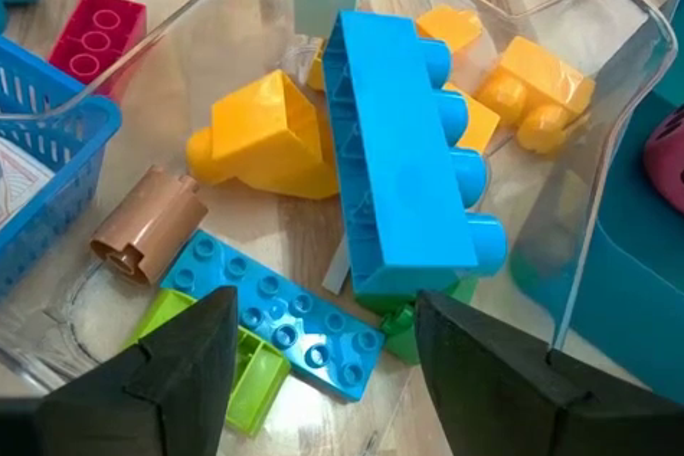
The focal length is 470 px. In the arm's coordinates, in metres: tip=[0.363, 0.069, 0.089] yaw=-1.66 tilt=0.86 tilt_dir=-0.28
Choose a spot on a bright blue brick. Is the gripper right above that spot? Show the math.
Bright blue brick: pixel (330, 344)
Spot straight below the gripper: (265, 370)
Offset right in the image: about 0.030 m
Offset up in the image: about 0.014 m
Image right, in the arm's axes = (cos(yaw), sin(yaw)) = (cos(-1.66), sin(-1.66)) = (-0.089, -0.996)
Image up, in the arm's axes = (-sin(yaw), cos(yaw)) = (0.996, -0.089)
Move = offset right * image right + offset up * image up = 0.030 * (-0.089, -0.996) + 0.014 * (0.996, -0.089) = (0.011, -0.031) m
Target = tip + move = (0.363, 0.069) + (0.011, -0.031) = (0.374, 0.038) m
Distance to move = sqrt(0.011^2 + (-0.031)^2) = 0.033 m
Lined up (within 0.02 m)? 0.033 >= 0.02, so no
